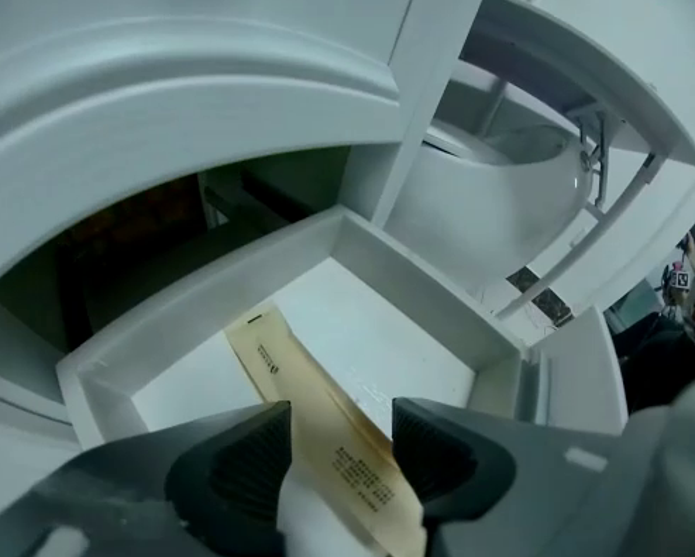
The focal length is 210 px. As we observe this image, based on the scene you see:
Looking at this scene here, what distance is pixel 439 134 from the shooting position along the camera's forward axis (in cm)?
38.3

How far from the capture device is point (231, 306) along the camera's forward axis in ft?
0.510

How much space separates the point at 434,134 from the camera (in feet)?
1.261

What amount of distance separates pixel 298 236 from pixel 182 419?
0.170 m

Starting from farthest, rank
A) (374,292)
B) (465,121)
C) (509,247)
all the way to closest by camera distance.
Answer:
(465,121), (509,247), (374,292)

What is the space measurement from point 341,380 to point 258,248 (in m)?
0.121

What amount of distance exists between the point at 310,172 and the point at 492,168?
1.249 feet

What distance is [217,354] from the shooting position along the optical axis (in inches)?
5.68

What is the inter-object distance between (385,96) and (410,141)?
7.6 centimetres

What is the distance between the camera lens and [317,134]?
8.6cm

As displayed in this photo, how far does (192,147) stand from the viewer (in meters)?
0.049

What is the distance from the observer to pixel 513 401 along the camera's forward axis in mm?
124

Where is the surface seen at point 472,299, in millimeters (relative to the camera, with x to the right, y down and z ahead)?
(110, 17, 173)

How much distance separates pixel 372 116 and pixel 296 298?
15.5cm

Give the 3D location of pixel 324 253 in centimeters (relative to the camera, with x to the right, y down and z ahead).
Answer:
(-2.3, -2.7, 22.2)

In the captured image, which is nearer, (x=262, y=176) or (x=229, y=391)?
(x=229, y=391)

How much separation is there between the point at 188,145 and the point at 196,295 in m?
0.106

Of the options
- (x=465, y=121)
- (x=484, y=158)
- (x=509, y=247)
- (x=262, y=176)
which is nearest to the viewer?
(x=262, y=176)

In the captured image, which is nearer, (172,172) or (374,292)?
(172,172)

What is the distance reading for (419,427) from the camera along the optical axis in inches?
2.61

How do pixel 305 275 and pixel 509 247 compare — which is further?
pixel 509 247

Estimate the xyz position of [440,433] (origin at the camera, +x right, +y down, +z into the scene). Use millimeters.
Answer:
(30, 48, 55)

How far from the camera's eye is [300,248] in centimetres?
18.7
